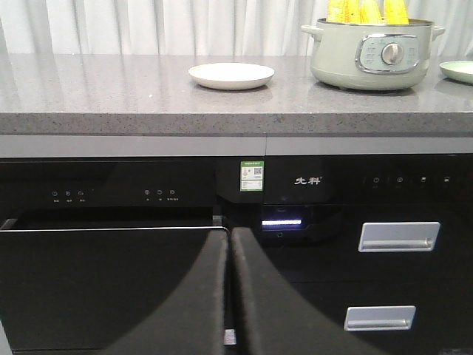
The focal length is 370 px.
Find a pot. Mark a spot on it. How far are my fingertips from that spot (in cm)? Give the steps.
Where the fingertips would meet: pixel (228, 254), depth ~ 12.0 cm
Pot: pixel (365, 55), depth ~ 69.6 cm
Forward = object depth - fingertip depth = 69.6 - 12.0 = 57.6 cm
Right of the fingertips ~ 25.9 cm
Down from the fingertips ~ -23.2 cm
Straight-line distance = sqrt(forward**2 + right**2 + down**2) = sqrt(57.6**2 + 25.9**2 + (-23.2)**2) = 67.3 cm
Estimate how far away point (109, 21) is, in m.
1.151
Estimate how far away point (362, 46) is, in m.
0.695
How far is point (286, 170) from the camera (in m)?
0.690
